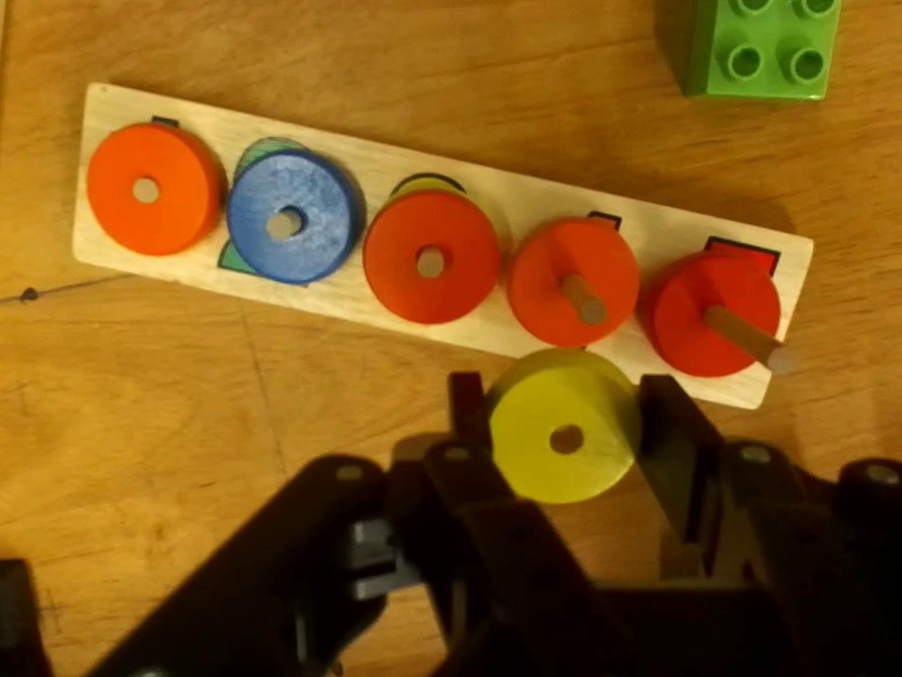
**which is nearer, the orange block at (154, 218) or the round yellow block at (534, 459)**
the round yellow block

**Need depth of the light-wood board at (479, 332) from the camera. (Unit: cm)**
21.8 centimetres

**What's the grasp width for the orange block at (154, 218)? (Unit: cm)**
3.9 centimetres

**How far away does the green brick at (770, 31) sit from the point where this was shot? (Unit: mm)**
189 millimetres

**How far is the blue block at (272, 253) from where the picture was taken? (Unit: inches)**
8.4 inches

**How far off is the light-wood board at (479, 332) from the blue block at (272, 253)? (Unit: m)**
0.066 metres

